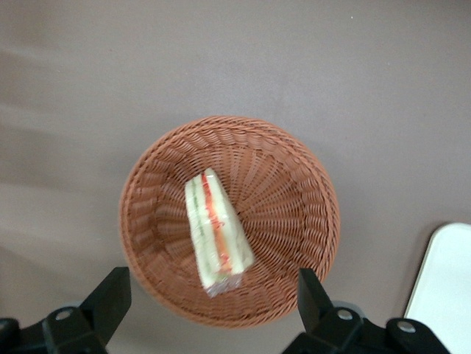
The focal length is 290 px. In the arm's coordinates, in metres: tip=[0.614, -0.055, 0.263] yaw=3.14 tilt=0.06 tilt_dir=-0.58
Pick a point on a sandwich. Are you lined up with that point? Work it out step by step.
Sandwich: at (214, 234)
Spot straight below the gripper: (236, 193)
Error right in the image ≈ -0.022 m
Error up in the image ≈ -0.033 m
Image right, in the arm's axes = (cos(yaw), sin(yaw)) = (cos(3.14), sin(3.14)) = (-1.000, 0.002)
Image up, in the arm's axes = (-sin(yaw), cos(yaw)) = (-0.002, -1.000)
Move = error right × image right + error up × image up = -0.022 × (-1.000, 0.002) + (-0.033) × (-0.002, -1.000) = (0.022, 0.033) m
Goal = tip + move = (0.614, -0.055) + (0.022, 0.033) = (0.636, -0.022) m
Length of the move = √(0.022² + 0.033²) = 0.040 m
Lined up (within 0.02 m)? 0.040 ≥ 0.02, so no
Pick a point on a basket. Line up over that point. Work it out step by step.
Basket: at (309, 214)
Spot straight below the gripper: (236, 193)
Error right in the image ≈ 0.103 m
Error up in the image ≈ -0.029 m
Image right, in the arm's axes = (cos(yaw), sin(yaw)) = (cos(3.14), sin(3.14)) = (-1.000, 0.002)
Image up, in the arm's axes = (-sin(yaw), cos(yaw)) = (-0.002, -1.000)
Move = error right × image right + error up × image up = 0.103 × (-1.000, 0.002) + (-0.029) × (-0.002, -1.000) = (-0.103, 0.029) m
Goal = tip + move = (0.614, -0.055) + (-0.103, 0.029) = (0.511, -0.026) m
Length of the move = √((-0.103)² + 0.029²) = 0.107 m
Lined up to begin with (within 0.02 m)? 0.107 ≥ 0.02, so no
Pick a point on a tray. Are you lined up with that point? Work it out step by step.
Tray: at (449, 287)
Spot straight below the gripper: (236, 193)
Error right in the image ≈ 0.322 m
Error up in the image ≈ -0.150 m
Image right, in the arm's axes = (cos(yaw), sin(yaw)) = (cos(3.14), sin(3.14)) = (-1.000, 0.002)
Image up, in the arm's axes = (-sin(yaw), cos(yaw)) = (-0.002, -1.000)
Move = error right × image right + error up × image up = 0.322 × (-1.000, 0.002) + (-0.150) × (-0.002, -1.000) = (-0.322, 0.151) m
Goal = tip + move = (0.614, -0.055) + (-0.322, 0.151) = (0.292, 0.096) m
Length of the move = √((-0.322)² + 0.151²) = 0.356 m
Lined up (within 0.02 m)? 0.356 ≥ 0.02, so no
